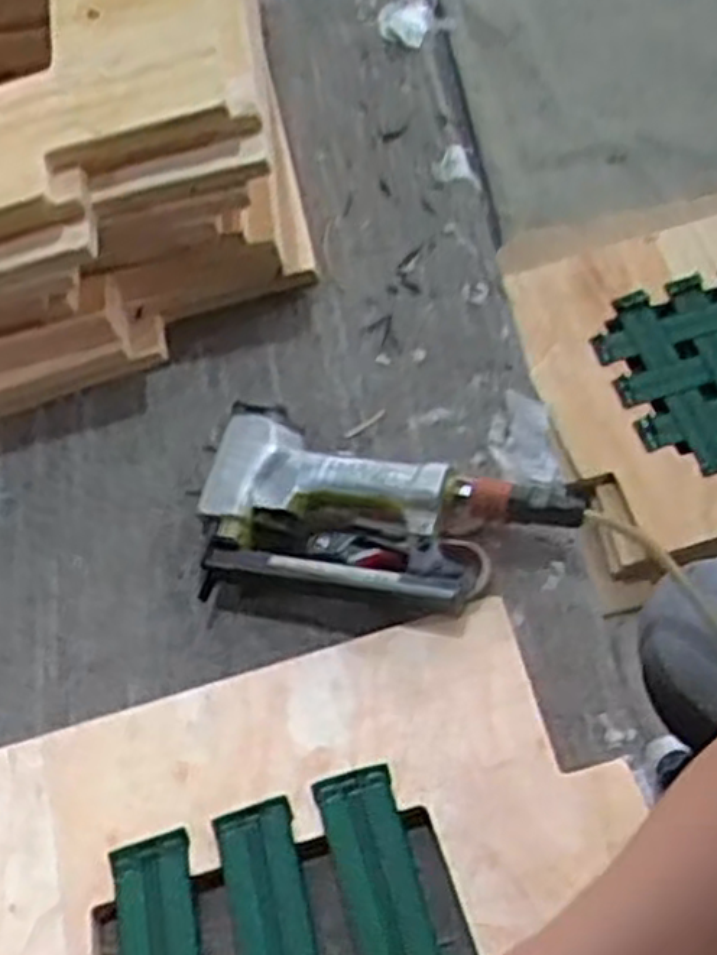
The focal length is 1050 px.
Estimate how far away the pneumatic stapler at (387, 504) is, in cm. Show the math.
Edge pixels: (199, 502), (585, 521)
Real size ≈ 25.7 cm
Size in pixels = √((585 - 199)² + (521 - 502)²) = 386 px
Depth = focal length × real size / size in pixels = 1050 × 25.7 / 386 = 69.9 cm
